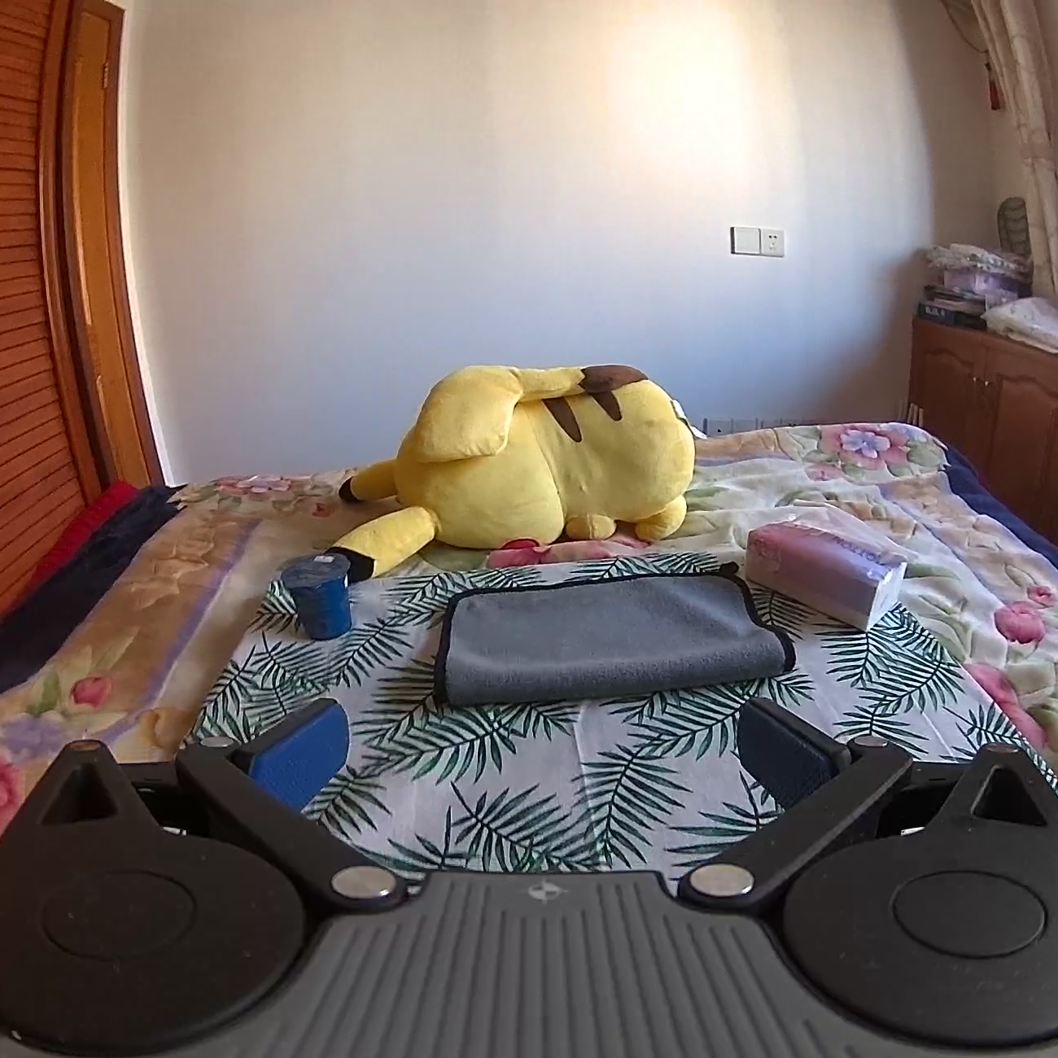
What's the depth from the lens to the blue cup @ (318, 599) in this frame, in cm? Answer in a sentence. The depth of the blue cup @ (318, 599) is 53.1 centimeters.
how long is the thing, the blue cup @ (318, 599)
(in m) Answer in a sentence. In real life, the blue cup @ (318, 599) is about 0.081 meters long.
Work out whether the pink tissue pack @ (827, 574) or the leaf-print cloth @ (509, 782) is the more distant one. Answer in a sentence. Comparing how far the pink tissue pack @ (827, 574) and the leaf-print cloth @ (509, 782) are from the camera, the farther is the pink tissue pack.
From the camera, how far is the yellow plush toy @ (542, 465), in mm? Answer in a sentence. The distance between the lens and the yellow plush toy @ (542, 465) is 733 millimeters.
